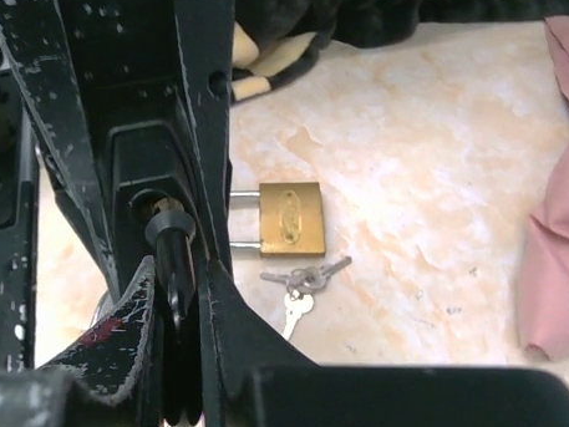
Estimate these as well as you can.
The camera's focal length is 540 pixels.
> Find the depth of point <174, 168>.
Approximately 15.5 centimetres
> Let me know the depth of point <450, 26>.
Approximately 58.5 centimetres
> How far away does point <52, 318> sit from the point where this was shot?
Approximately 39.9 centimetres
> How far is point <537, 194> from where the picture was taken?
Approximately 47.3 centimetres
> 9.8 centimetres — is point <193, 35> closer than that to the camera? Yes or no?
No
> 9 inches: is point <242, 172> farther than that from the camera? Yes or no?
Yes
